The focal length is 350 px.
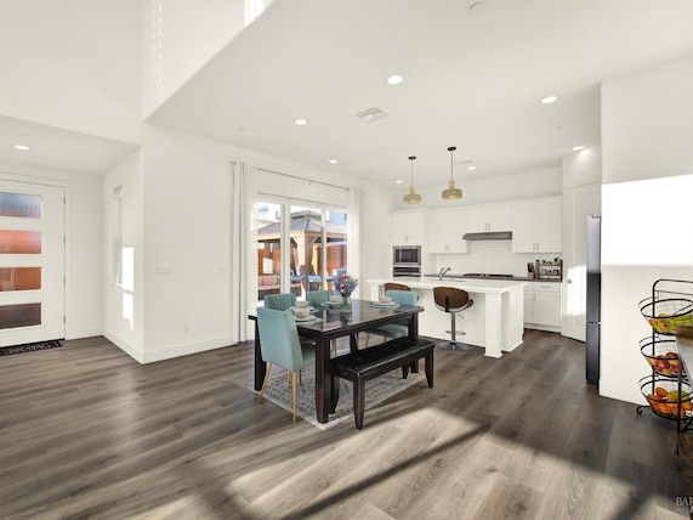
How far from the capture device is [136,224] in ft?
14.5

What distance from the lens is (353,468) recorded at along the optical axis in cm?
222

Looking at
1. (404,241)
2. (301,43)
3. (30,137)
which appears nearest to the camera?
(301,43)

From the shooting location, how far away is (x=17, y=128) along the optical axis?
12.0 feet

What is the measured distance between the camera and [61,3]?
12.6 feet

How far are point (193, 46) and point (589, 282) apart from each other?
15.0 feet

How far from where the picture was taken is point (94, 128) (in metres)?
3.90

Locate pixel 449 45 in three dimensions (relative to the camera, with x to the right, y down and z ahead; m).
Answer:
(0.80, -1.67, 2.76)

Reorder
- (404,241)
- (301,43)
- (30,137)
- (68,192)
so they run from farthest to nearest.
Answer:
(404,241) > (68,192) > (30,137) > (301,43)

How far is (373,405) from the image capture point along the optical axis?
3.15 m

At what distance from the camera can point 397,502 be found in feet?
6.32

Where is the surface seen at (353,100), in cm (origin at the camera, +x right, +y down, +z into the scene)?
(7, -169, 368)

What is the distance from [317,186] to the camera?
6.52 meters

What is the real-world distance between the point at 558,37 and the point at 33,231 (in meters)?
6.96

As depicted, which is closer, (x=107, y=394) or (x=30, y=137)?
(x=107, y=394)

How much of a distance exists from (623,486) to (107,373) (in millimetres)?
4707

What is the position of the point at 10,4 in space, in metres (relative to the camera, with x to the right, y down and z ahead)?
(-3.58, -2.72, 3.53)

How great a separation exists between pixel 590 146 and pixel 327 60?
4506mm

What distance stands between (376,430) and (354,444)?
0.26m

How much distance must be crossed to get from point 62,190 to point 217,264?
294 centimetres

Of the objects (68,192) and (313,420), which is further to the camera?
(68,192)

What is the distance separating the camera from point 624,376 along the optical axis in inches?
131

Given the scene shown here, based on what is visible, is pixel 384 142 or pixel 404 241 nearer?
pixel 384 142
